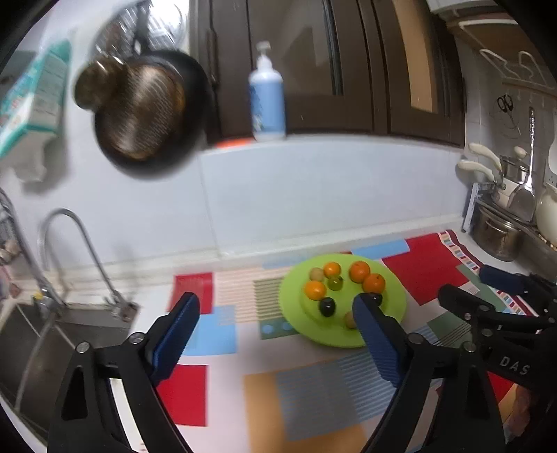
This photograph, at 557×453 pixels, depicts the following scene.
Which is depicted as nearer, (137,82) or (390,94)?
(137,82)

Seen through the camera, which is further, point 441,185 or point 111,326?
point 441,185

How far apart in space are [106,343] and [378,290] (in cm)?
51.8

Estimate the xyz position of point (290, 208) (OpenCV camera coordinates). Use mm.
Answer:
(26, -53, 395)

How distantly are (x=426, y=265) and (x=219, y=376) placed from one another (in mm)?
451

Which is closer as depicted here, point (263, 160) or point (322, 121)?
point (263, 160)

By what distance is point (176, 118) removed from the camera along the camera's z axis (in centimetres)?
25.1

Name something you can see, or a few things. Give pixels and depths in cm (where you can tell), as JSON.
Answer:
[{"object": "curved tap", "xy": [91, 248]}, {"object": "lime green plate", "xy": [397, 307], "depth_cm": 28.9}]

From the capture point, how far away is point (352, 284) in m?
0.366

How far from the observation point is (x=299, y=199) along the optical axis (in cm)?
39.0

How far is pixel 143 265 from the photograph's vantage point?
39.5 cm

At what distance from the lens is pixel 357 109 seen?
380 mm

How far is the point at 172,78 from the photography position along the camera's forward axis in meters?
0.217

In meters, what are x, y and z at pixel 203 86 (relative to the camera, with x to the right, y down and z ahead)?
(-0.111, -0.229, 0.254)

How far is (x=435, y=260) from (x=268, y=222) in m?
0.391

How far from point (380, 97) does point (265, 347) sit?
544 millimetres

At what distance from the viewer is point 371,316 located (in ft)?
0.292

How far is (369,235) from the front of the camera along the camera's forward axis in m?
0.439
